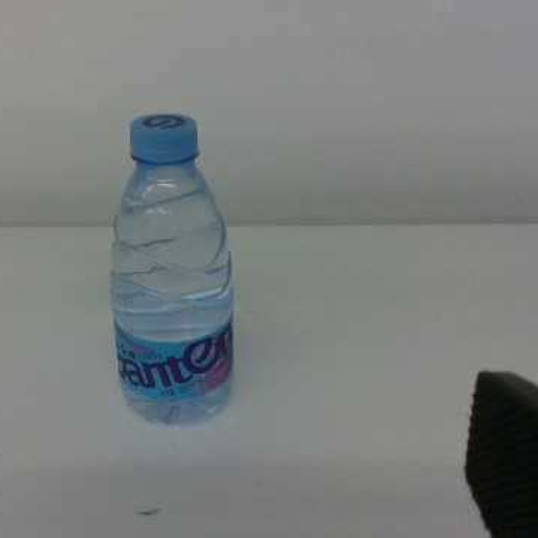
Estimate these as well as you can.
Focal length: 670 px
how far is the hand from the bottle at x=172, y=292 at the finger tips 20.1 cm
